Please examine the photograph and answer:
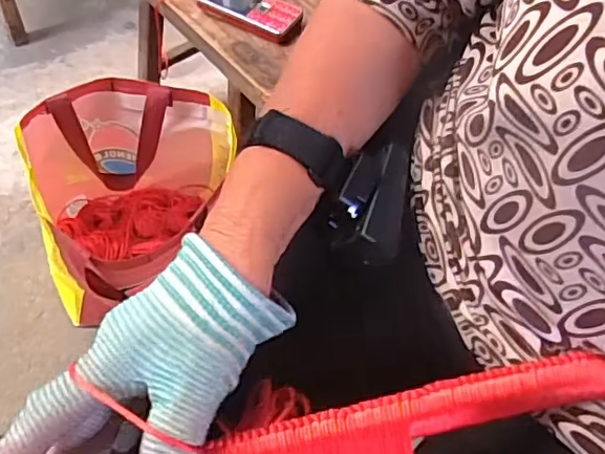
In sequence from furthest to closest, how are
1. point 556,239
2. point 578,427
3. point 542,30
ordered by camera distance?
1. point 578,427
2. point 556,239
3. point 542,30

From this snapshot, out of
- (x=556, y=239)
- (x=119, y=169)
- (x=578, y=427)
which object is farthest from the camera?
(x=119, y=169)

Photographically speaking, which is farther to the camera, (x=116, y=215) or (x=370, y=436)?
(x=116, y=215)

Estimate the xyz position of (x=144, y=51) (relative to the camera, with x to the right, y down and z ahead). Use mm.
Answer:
(-244, -268, 865)

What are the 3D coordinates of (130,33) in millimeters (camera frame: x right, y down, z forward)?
(-344, -386, 1119)

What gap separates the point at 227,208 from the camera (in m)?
0.310

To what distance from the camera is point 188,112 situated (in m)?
0.688

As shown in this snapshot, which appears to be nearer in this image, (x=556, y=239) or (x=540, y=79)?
(x=540, y=79)

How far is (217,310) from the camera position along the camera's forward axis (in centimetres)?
28.0

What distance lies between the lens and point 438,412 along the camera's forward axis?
310 millimetres

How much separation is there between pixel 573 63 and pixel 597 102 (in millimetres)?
18

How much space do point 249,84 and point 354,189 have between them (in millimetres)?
365

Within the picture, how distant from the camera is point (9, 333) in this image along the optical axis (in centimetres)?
80.4

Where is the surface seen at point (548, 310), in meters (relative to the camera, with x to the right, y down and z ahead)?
(0.118, 0.039, 0.310)

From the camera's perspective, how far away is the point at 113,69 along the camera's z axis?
1.092m

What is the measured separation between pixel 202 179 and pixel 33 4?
2.170 ft

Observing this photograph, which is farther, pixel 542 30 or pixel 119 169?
pixel 119 169

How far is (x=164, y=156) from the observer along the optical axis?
83.6 cm

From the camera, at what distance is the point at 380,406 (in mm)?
308

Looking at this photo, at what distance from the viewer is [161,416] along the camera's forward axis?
0.269m

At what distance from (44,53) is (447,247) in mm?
979

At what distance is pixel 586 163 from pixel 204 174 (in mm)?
651

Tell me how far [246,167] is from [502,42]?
0.460ft
